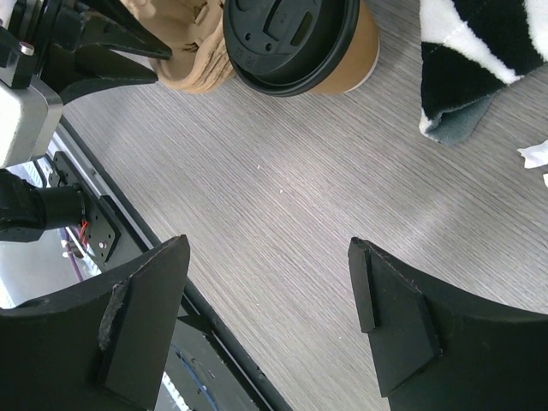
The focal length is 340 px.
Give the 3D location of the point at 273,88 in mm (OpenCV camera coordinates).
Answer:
(-1, -70, 201)

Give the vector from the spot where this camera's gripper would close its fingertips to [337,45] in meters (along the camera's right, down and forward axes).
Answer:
(0.036, -0.104, 0.030)

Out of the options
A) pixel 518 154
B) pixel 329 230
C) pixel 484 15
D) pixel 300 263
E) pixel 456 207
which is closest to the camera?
pixel 484 15

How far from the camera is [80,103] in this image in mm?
500

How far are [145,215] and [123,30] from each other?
0.263 m

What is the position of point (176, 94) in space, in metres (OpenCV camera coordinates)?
(-0.113, -0.127, 0.383)

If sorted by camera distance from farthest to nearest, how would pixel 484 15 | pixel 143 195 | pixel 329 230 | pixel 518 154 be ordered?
pixel 143 195, pixel 329 230, pixel 518 154, pixel 484 15

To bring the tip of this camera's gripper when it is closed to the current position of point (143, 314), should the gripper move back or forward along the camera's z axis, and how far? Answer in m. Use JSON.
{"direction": "back", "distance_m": 0.048}

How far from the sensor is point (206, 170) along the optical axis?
371 mm

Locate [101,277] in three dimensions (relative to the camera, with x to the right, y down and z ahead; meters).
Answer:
(-0.050, 0.021, 0.095)

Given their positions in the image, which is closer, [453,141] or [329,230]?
[453,141]

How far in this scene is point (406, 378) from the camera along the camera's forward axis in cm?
9.1

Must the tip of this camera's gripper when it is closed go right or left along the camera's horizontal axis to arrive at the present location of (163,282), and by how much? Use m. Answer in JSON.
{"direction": "left", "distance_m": 0.037}

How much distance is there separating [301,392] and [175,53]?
0.347m

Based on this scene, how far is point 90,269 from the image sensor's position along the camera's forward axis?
1.771 ft

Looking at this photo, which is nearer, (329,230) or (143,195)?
(329,230)

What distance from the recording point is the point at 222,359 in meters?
0.396

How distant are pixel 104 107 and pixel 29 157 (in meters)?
0.342

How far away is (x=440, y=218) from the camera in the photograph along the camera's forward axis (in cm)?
24.5

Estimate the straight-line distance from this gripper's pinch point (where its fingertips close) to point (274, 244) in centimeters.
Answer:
18.4

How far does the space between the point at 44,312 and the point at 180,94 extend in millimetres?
358

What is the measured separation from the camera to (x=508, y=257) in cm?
22.4

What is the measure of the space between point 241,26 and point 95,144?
0.383m

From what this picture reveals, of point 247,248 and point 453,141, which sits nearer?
point 453,141

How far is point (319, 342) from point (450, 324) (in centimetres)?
27.0

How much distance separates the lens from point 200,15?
30.8cm

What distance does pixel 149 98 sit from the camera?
41.1 centimetres
